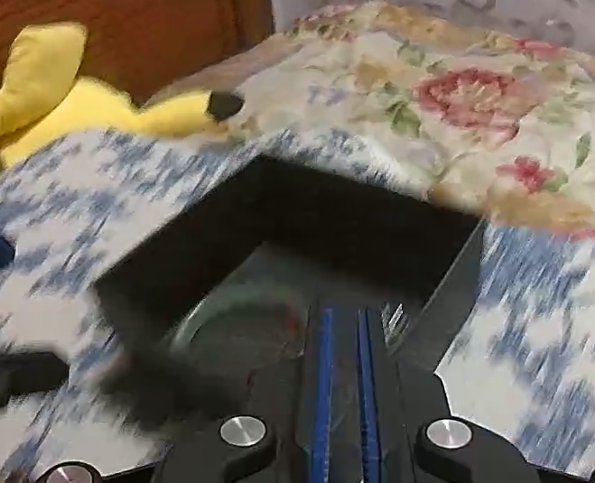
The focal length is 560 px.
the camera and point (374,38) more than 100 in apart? no
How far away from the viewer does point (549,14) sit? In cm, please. 176 cm
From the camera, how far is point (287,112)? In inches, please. 40 in
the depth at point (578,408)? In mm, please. 211 mm
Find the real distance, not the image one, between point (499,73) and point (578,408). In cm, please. 107 cm
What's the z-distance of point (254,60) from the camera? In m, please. 1.22 m
